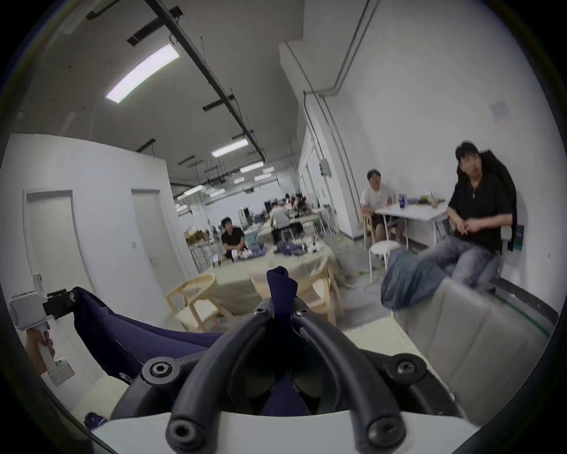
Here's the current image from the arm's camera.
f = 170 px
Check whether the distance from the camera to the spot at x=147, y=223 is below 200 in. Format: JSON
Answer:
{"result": true}
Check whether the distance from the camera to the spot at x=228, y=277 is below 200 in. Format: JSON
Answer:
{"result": true}
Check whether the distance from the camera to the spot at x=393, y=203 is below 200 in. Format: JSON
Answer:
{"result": true}
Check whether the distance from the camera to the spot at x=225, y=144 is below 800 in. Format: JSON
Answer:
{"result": true}
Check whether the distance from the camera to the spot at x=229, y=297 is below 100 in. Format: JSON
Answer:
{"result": true}
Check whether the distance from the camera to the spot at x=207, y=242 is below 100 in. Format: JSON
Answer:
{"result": false}
